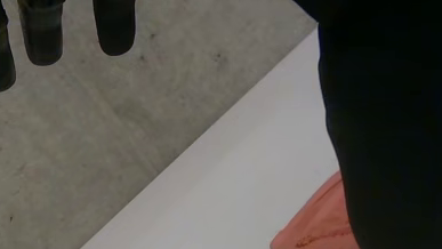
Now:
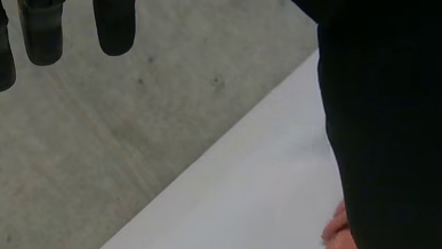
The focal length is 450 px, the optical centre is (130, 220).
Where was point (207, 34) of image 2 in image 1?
[209, 9]
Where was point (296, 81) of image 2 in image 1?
[300, 55]
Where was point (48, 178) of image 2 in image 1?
[50, 157]
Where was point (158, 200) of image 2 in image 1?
[161, 178]
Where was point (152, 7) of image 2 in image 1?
out of view
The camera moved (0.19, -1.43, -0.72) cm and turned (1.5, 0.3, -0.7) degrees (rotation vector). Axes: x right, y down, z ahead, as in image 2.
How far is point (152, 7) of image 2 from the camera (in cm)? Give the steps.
Match in image 1: out of view, so can't triangulate
Depth by eye ≈ 70.0 cm
